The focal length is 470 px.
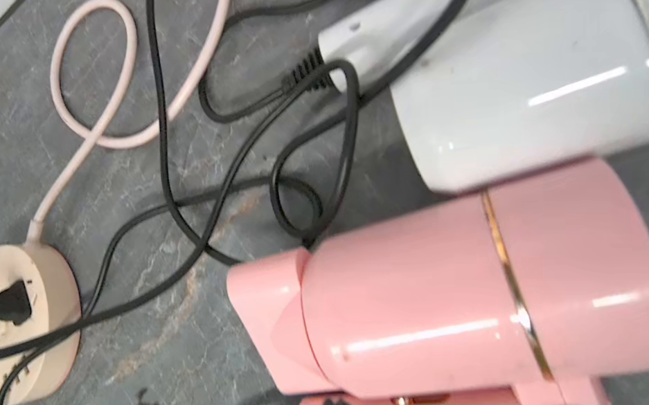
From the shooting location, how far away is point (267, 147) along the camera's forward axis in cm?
27.8

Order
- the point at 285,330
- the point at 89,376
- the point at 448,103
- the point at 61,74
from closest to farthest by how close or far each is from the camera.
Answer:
the point at 448,103, the point at 285,330, the point at 89,376, the point at 61,74

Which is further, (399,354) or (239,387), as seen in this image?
(239,387)

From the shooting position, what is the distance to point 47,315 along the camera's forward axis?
297mm

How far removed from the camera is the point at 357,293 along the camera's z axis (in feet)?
0.627

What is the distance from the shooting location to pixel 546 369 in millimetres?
174

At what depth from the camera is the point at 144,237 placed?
308 millimetres

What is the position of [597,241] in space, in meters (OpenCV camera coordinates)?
(0.080, 0.010, 0.159)

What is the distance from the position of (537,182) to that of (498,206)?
0.61 inches

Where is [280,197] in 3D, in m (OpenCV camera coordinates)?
(-0.028, -0.003, 0.272)

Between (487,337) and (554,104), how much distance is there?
0.253 feet

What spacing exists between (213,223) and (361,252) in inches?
4.35

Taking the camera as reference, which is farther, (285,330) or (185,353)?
(185,353)

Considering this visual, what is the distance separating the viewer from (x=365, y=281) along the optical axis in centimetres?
19.1

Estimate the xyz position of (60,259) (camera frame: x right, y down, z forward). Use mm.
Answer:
(-201, 41, 326)

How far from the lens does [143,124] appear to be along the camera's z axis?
1.037ft

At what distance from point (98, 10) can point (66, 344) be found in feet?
0.795

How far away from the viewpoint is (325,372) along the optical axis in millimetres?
204

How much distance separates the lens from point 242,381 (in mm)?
275

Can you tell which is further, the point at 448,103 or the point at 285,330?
the point at 285,330

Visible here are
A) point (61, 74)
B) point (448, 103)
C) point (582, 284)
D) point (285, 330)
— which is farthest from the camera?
point (61, 74)

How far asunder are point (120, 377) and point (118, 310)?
0.046m
